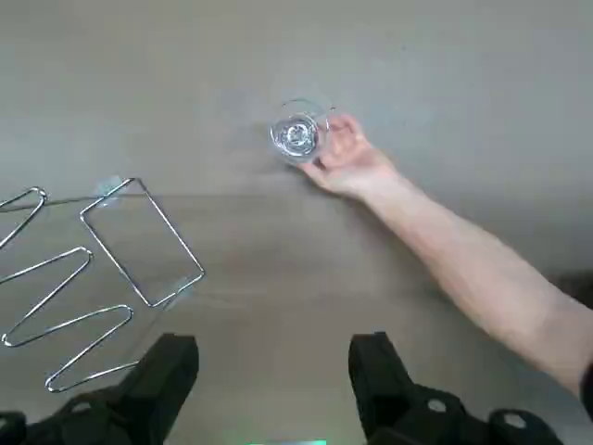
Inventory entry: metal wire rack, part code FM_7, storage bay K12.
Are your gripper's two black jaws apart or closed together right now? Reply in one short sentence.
My gripper's jaws are apart.
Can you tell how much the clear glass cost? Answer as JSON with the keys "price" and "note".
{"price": null, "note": "I can't tell the price from the photo."}
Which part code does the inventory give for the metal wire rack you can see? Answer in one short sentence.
The part code for the metal wire rack is FM_7.
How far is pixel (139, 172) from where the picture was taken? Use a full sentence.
The range from the camera to pixel (139, 172) is 57.9 centimetres.
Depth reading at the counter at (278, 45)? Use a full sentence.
The picture puts the counter at (278, 45) at a depth of 54.7 centimetres.
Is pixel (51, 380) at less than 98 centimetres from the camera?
yes
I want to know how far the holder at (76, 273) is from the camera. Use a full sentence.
The distance between the lens and the holder at (76, 273) is 60.7 centimetres.
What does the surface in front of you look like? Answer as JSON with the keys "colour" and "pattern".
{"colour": "grey", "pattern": "plain"}
